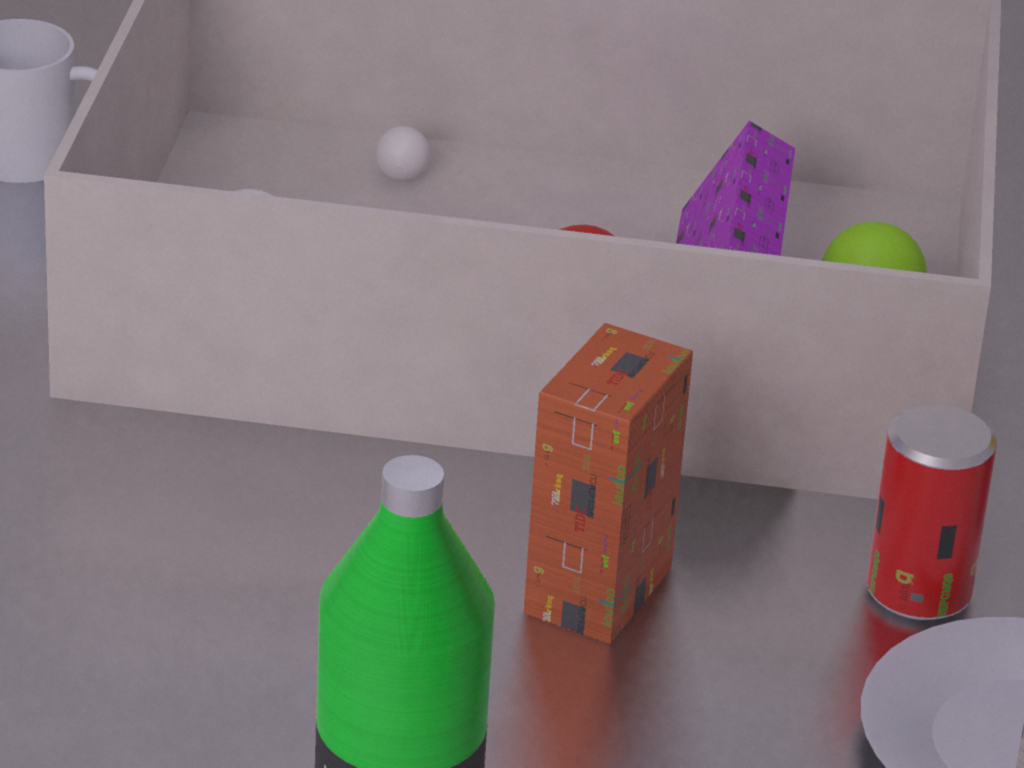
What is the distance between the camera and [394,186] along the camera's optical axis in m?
2.469

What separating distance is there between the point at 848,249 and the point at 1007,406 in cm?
15.3

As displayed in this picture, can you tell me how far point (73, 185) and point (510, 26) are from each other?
458 mm

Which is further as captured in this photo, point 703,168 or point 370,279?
point 703,168

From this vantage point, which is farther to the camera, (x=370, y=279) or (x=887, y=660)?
(x=370, y=279)

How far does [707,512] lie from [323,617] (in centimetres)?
53.5

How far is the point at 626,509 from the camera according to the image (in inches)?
78.20

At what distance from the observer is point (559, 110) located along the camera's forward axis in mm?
2501

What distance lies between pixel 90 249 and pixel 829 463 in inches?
19.50

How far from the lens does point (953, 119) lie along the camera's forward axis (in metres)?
2.460

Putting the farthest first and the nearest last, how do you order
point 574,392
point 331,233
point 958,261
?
point 958,261 → point 331,233 → point 574,392

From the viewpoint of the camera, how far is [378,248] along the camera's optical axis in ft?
6.970

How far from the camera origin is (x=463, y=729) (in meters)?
1.688

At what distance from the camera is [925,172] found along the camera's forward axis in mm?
2488

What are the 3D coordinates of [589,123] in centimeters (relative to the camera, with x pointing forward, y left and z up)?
(250.4, -5.8, 19.4)

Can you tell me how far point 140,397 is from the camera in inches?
87.15

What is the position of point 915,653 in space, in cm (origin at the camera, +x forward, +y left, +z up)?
(202.0, -24.3, -16.2)
